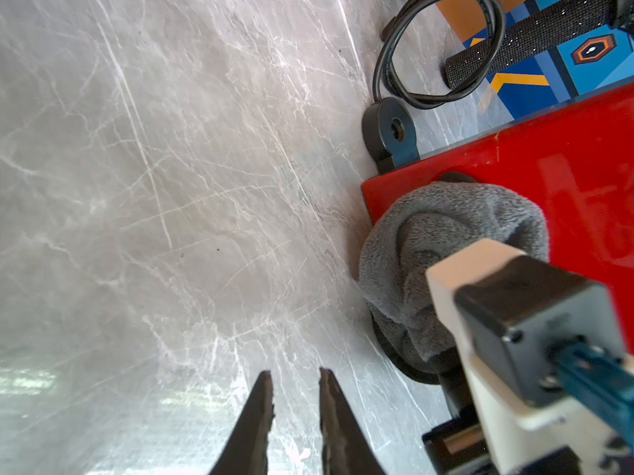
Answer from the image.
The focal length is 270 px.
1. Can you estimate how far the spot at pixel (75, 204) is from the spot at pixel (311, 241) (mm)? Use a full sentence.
The segment joining the spot at pixel (311, 241) and the spot at pixel (75, 204) has a length of 141 mm.
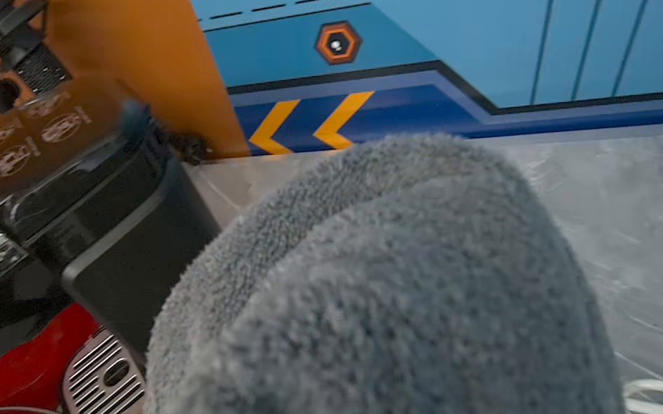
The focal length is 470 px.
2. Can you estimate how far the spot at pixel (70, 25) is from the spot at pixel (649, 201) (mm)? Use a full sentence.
The segment joining the spot at pixel (649, 201) and the spot at pixel (70, 25) has a length of 592 mm.
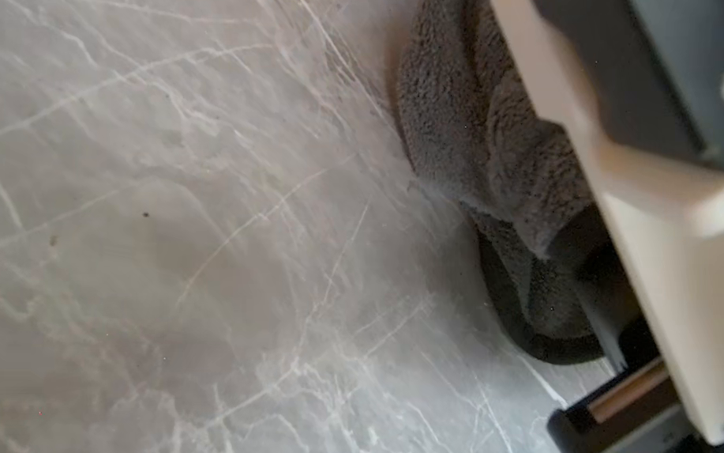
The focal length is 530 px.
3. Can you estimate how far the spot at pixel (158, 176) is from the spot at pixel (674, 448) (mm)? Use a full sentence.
The segment joining the spot at pixel (674, 448) and the spot at pixel (158, 176) has a length of 130 mm.
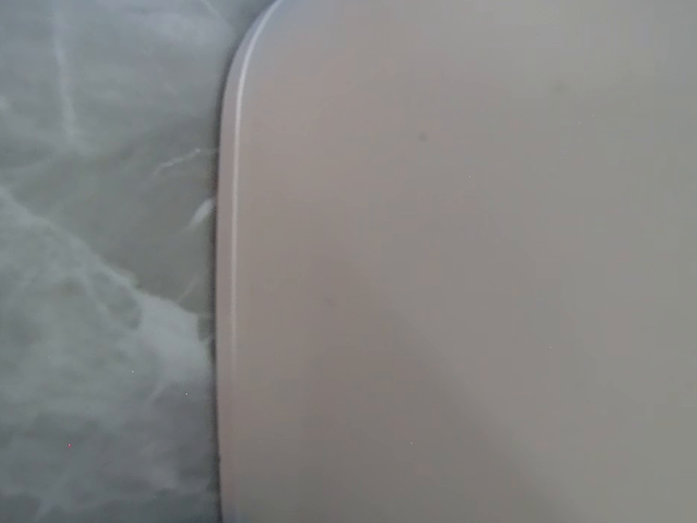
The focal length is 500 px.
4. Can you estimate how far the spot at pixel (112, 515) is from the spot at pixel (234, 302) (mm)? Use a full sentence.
The segment joining the spot at pixel (234, 302) and the spot at pixel (112, 515) has a length of 40 mm.
